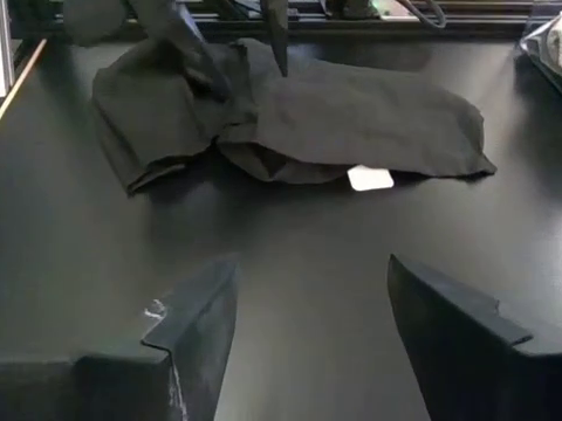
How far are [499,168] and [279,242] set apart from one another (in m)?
0.205

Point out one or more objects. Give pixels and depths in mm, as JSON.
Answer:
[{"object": "black towel", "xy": [300, 117], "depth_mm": 288}]

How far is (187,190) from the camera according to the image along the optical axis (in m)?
0.293

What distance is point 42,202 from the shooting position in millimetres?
279

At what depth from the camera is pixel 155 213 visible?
27.7cm

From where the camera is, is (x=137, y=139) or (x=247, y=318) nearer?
(x=247, y=318)

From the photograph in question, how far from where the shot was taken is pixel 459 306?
72 mm

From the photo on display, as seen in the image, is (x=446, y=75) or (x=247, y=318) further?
(x=446, y=75)

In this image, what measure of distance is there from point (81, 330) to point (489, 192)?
0.308 m

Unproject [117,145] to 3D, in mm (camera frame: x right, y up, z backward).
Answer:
(-131, 52, -306)

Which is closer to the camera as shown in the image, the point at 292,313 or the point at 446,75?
the point at 292,313

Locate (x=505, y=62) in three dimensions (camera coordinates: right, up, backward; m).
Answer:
(0.263, 0.174, -0.438)

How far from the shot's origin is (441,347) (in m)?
0.077

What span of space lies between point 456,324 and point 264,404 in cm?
15.7

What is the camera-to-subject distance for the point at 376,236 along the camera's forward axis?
27.2 centimetres

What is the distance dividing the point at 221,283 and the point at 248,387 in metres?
0.144

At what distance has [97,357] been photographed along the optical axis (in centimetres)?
3.9

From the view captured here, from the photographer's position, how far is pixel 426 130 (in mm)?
324
